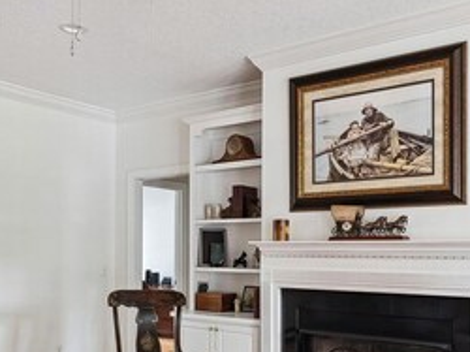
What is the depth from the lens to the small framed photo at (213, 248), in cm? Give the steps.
Edge pixels: (213, 229), (213, 267)
True span across the line of sight: about 33.4 cm
Apparent span = 267 - 229 = 38 px
Focal length: about 570 px
Distance = focal length * true span / apparent span = 570 * 33.4 / 38 = 501.0 cm
